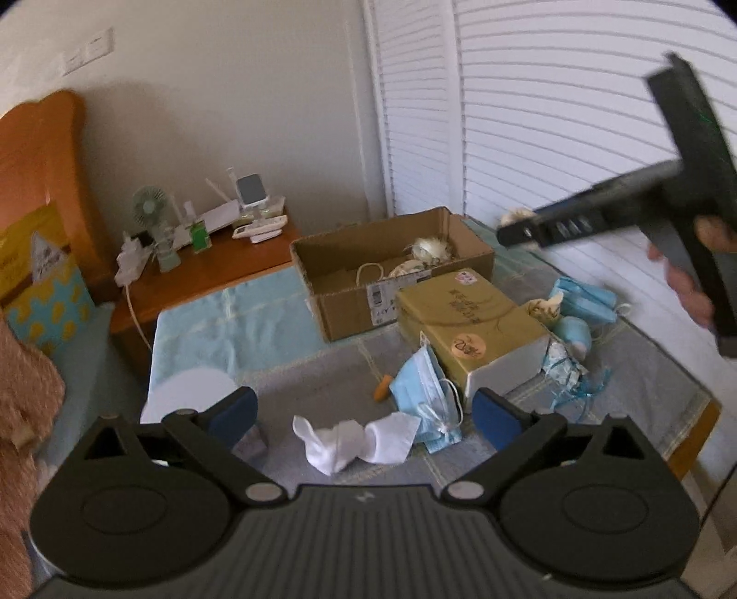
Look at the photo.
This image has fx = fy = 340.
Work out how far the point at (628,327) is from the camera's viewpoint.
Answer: around 13.1 inches
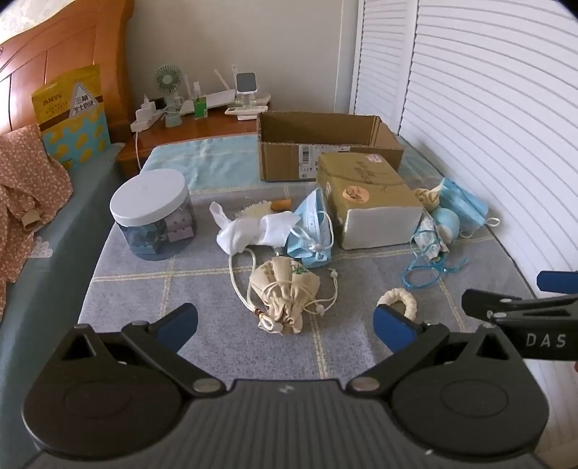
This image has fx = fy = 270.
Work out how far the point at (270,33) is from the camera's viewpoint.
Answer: around 30.7 inches
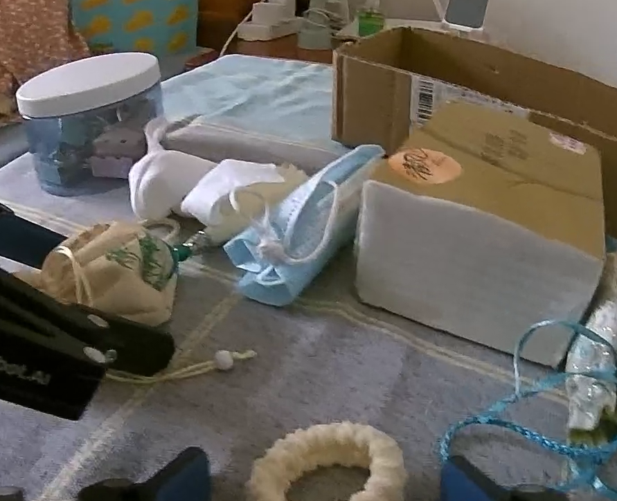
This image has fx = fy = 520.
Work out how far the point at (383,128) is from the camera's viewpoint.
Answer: around 13.4 inches
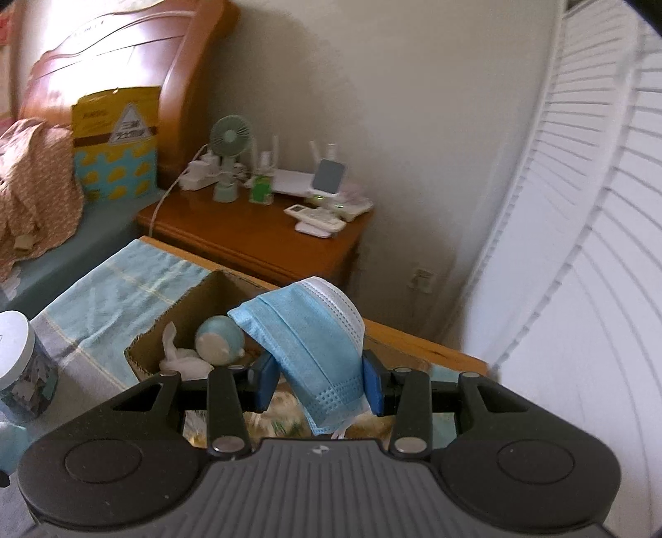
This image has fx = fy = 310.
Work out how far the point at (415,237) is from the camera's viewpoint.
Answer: around 33.5 inches
